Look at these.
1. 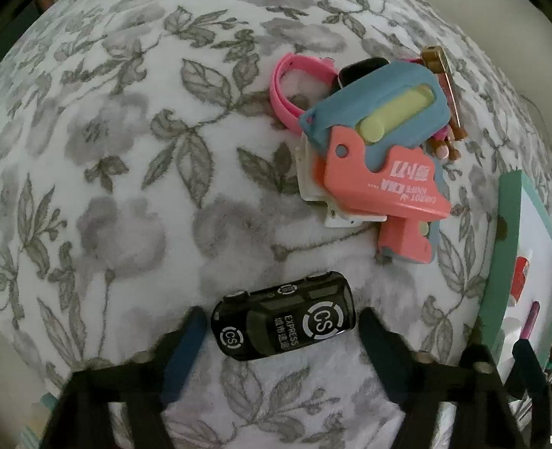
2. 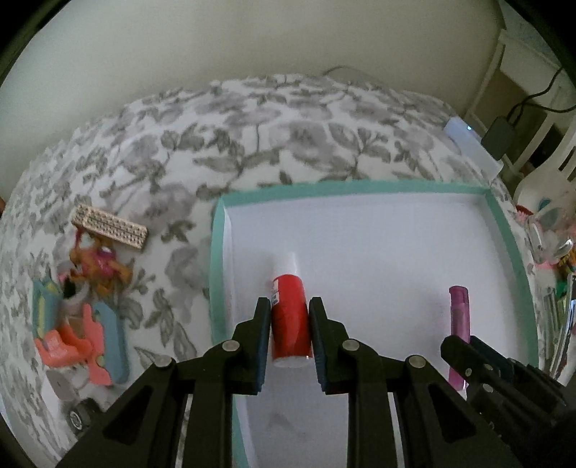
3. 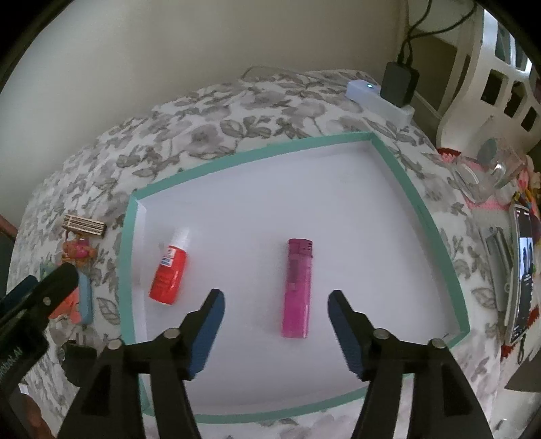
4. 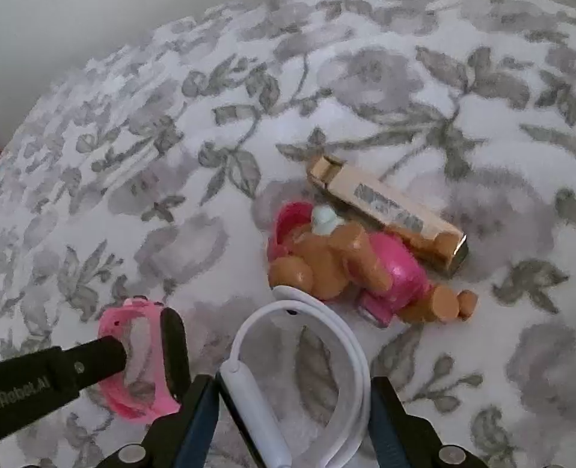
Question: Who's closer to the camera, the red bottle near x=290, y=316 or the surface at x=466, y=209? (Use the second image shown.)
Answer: The red bottle near x=290, y=316

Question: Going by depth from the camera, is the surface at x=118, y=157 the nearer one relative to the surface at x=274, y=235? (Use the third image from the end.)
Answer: Nope

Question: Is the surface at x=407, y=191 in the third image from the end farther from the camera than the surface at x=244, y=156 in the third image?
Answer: Nope

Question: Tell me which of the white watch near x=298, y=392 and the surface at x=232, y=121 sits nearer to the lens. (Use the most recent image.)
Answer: The white watch near x=298, y=392

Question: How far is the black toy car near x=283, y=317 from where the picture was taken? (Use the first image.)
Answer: Roughly 3.8 inches

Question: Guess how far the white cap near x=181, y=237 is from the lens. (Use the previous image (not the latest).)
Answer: Roughly 7.0 inches

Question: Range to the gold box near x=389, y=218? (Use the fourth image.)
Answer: Roughly 5.7 inches

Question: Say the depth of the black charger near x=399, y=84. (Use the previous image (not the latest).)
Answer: Roughly 7.5 inches

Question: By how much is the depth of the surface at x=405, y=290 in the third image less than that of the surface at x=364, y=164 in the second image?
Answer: 2.2 inches

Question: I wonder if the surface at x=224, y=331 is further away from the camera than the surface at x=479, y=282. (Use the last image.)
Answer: Yep

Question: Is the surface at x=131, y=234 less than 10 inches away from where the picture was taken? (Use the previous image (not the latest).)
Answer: Yep

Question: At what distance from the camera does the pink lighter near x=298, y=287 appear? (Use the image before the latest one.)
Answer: Roughly 6.2 inches

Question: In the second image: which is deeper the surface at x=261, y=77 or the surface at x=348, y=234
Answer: The surface at x=261, y=77

